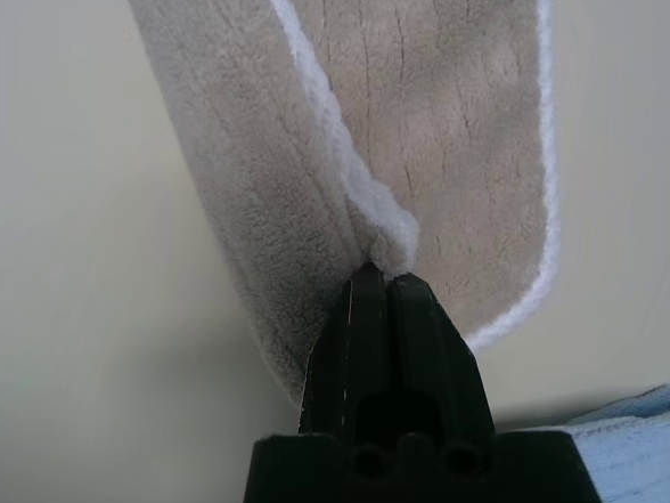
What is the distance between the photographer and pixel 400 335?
3.74 inches

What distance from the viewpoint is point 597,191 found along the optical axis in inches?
8.15

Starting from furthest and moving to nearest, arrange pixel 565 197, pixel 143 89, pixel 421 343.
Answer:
pixel 565 197, pixel 143 89, pixel 421 343

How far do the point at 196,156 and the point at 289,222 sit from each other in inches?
1.34

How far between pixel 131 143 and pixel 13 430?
0.310 feet

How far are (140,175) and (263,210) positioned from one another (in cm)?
3.9

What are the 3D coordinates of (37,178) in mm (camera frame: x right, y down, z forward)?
(-85, -21, 127)

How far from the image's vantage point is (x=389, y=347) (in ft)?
0.313

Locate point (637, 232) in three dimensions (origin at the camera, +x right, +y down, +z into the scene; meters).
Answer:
(0.151, -0.010, 0.223)

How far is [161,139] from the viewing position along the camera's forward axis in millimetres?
136

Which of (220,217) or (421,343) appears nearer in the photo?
(421,343)

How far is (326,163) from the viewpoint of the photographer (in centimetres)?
13.5

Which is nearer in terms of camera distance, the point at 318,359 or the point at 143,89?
the point at 318,359

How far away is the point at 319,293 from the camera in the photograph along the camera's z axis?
5.50 inches

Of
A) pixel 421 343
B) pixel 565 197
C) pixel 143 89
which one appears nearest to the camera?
pixel 421 343

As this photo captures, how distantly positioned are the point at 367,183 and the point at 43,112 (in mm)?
95

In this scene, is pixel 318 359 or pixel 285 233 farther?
pixel 285 233

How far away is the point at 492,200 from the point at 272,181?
0.083 m

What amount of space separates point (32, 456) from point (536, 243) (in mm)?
190

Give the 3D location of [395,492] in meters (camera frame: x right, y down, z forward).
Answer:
(0.008, 0.031, 0.059)

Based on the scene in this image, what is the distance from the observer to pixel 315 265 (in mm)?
139

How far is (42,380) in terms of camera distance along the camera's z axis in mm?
137

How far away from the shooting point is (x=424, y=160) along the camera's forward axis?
15.2 centimetres
